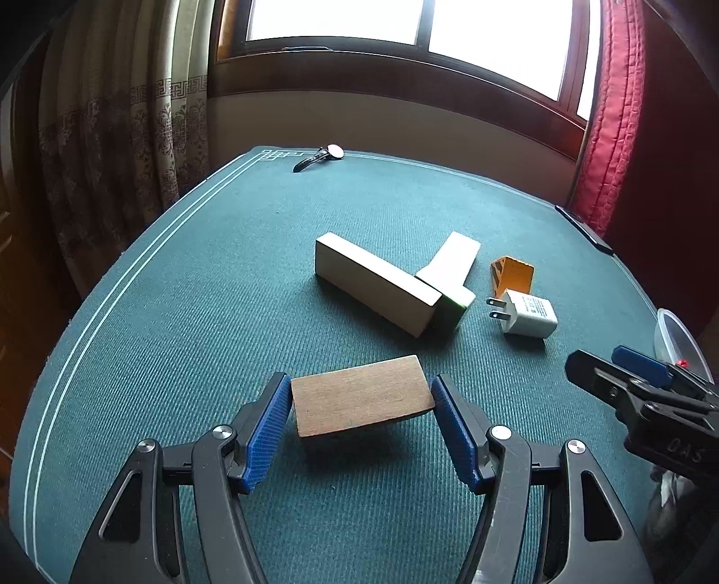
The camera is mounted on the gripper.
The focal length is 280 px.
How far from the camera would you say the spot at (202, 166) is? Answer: 60.9 centimeters
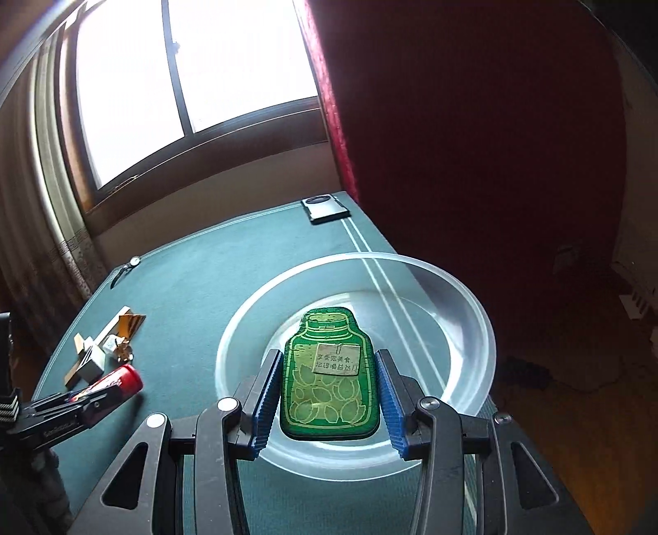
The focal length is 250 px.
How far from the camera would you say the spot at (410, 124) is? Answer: 43.5 centimeters
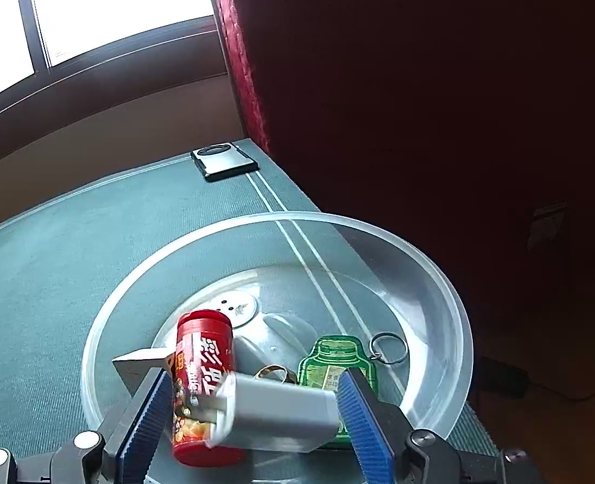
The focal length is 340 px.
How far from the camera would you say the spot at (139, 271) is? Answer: 22.4 centimeters
